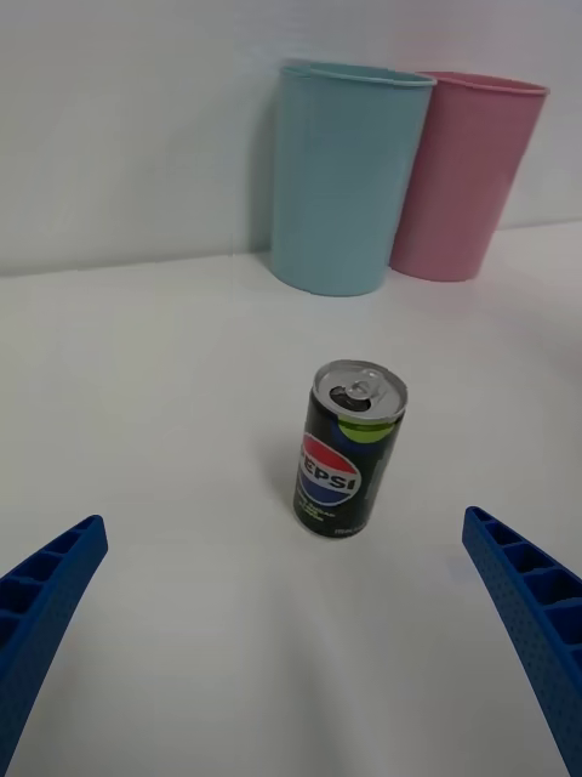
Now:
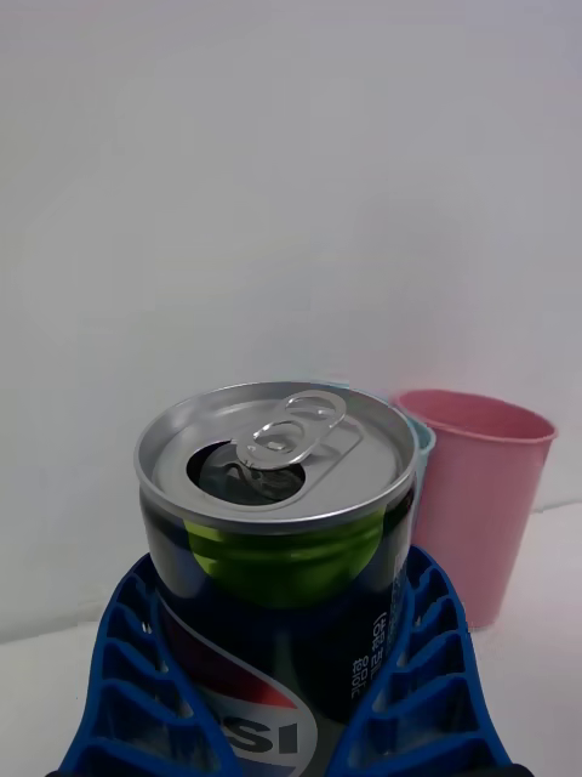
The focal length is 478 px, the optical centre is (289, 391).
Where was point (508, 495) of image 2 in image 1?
[497, 149]
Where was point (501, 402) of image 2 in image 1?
[509, 81]
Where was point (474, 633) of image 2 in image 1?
[455, 281]
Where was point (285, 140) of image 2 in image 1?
out of view
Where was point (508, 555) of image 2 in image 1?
[491, 213]
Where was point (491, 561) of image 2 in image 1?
[476, 215]
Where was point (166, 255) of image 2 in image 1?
out of view
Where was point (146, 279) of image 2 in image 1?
out of view
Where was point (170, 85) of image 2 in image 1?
out of view
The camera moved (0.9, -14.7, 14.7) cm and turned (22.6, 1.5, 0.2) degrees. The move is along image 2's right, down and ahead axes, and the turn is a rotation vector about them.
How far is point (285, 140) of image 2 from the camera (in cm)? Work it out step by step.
In image 1: out of view, so can't triangulate
Depth: about 42.9 cm
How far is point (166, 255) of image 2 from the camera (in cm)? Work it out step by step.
In image 1: out of view, so can't triangulate
Depth: about 41.0 cm
